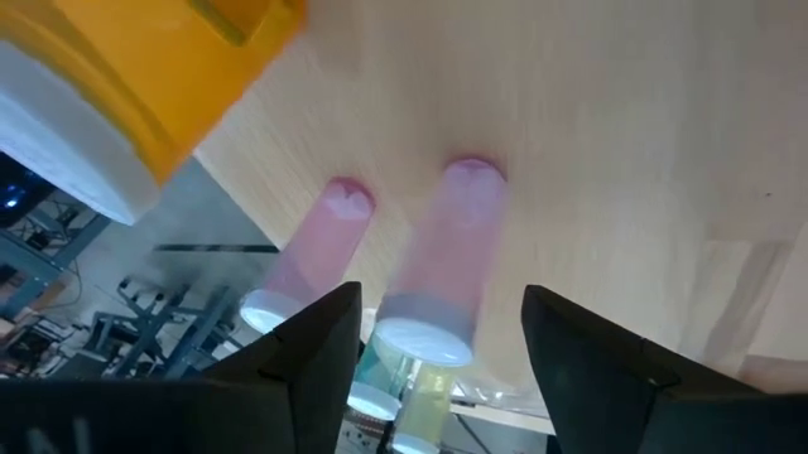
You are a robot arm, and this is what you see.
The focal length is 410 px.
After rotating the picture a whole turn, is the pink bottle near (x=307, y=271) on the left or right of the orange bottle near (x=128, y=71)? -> Right
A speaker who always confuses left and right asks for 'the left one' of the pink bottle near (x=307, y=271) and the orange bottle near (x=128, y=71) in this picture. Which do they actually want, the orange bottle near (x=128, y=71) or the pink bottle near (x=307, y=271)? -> The pink bottle
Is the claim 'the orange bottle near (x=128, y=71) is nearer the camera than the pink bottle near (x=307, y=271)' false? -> No
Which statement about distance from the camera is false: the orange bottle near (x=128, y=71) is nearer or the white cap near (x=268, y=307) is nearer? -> The white cap is nearer
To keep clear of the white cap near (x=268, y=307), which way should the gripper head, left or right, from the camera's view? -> Right
